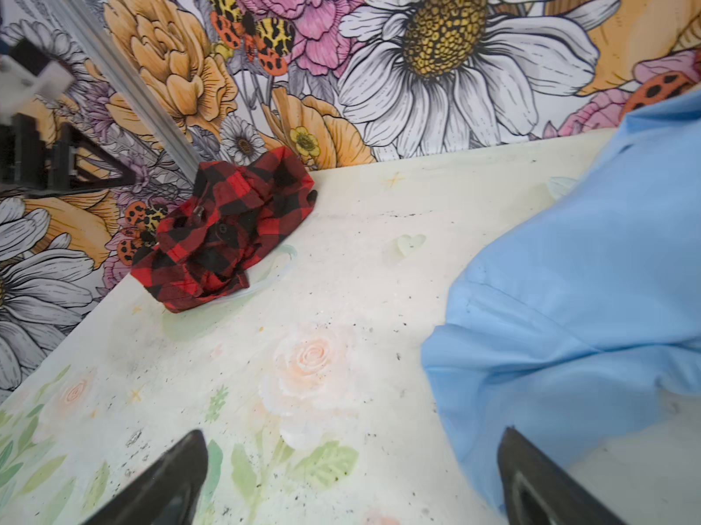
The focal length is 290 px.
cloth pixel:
[225, 231]
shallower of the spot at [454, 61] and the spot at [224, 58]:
spot at [454, 61]
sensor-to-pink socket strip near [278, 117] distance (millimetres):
No pink socket strip visible.
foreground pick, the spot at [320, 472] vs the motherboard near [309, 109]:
Not in view.
